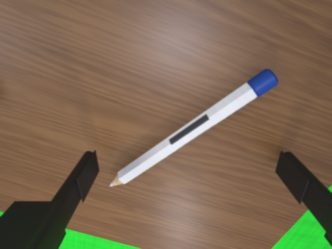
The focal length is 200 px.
[request] Of pixel (144, 182) and the pencil @ (199, 124), which one is farther from the camera?
[reply] Pixel (144, 182)
[request] Less than 4 centimetres between the lens and pixel (95, 75)? Reply YES or NO.
[reply] NO
[request] Depth comparison between pixel (34, 179) and pixel (150, 245): which is farther?
[reply] Pixel (150, 245)
